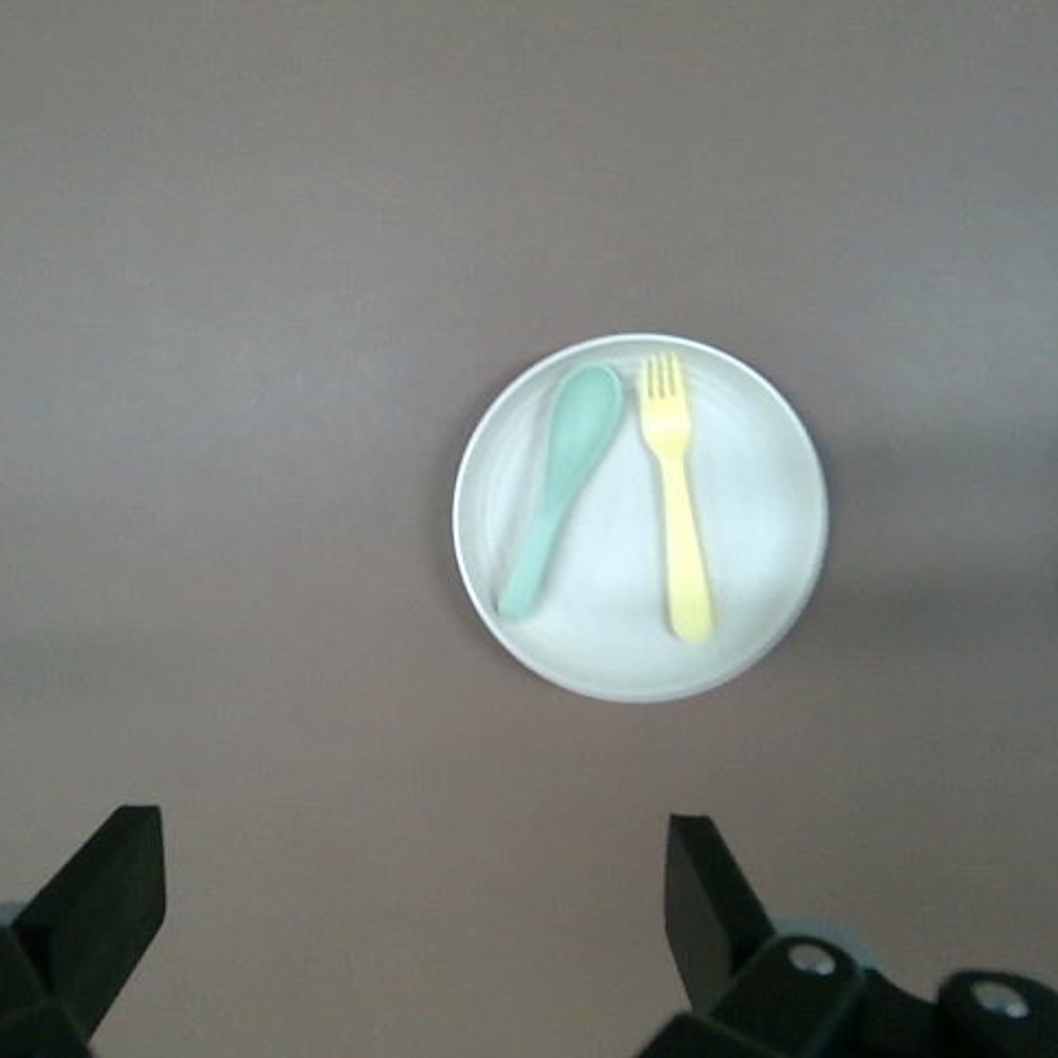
[INFO] the plate near [640, 519] measured width: 8.1 in.
